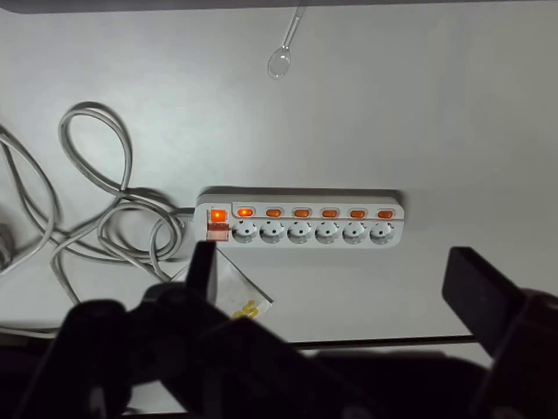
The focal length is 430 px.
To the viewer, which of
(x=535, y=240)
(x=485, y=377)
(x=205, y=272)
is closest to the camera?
(x=485, y=377)

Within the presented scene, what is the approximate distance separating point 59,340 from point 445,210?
68.3cm

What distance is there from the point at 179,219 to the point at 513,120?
510mm

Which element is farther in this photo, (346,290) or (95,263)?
(346,290)

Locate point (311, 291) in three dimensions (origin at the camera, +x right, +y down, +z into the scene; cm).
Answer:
(5.5, 14.2, 74.6)

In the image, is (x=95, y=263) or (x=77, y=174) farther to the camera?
(x=95, y=263)

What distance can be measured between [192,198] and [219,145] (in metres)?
0.094

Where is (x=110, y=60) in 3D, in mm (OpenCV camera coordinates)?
(-222, -196, 548)

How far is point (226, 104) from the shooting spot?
59.0 centimetres

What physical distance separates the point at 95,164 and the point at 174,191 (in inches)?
4.69

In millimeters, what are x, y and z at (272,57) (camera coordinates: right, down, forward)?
(-10, -201, 567)

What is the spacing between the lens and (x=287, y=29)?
552mm

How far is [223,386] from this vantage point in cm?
9.8

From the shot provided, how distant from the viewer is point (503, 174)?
680mm

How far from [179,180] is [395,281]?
408 millimetres

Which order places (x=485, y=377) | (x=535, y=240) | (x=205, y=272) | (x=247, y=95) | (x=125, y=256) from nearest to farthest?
(x=485, y=377), (x=205, y=272), (x=247, y=95), (x=125, y=256), (x=535, y=240)

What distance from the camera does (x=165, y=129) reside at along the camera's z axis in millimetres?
598

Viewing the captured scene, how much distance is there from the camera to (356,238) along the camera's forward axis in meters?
0.670

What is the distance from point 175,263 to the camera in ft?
2.277

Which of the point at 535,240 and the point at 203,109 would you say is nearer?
the point at 203,109

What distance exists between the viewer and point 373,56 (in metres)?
0.579

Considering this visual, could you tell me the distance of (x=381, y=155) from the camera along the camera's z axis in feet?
2.122

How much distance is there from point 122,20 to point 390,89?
36.5 centimetres
